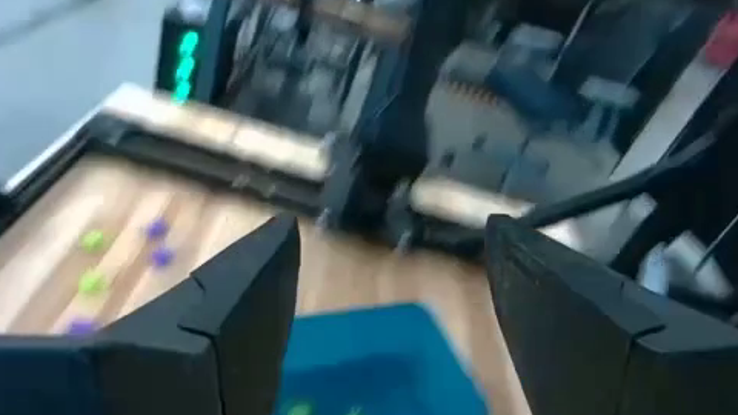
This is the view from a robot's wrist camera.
In the hand cam, gripper up or down to aim squarely at the teal bin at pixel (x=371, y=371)?
down
Forward gap along the approach axis between gripper tips and the teal bin? Round it.
0.29 m
